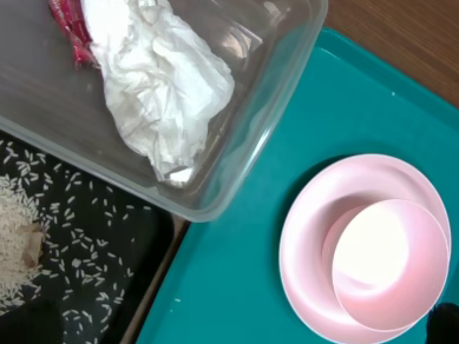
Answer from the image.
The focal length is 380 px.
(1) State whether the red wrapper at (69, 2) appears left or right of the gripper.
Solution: The answer is left.
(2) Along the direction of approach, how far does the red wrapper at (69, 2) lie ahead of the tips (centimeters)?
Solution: It's 23 centimeters.
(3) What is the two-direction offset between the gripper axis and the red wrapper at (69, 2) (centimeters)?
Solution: To line the gripper up with the red wrapper at (69, 2) in its own frame, it should move 13 centimeters to the left and 7 centimeters up.
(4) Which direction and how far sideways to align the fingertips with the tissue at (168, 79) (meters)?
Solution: Roughly 0.06 meters to the left for the tissue at (168, 79).
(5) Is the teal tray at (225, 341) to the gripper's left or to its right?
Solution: Left, I think.
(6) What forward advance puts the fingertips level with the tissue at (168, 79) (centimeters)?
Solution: 23 centimeters forward.
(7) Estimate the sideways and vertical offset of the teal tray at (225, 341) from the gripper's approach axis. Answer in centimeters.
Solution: In gripper coordinates, pointing the fingers straight at the teal tray at (225, 341) calls for a shift of 2 centimeters to the left and 22 centimeters down.
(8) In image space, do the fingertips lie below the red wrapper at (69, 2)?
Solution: Yes.
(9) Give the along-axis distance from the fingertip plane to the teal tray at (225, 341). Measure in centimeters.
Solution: It's 19 centimeters.
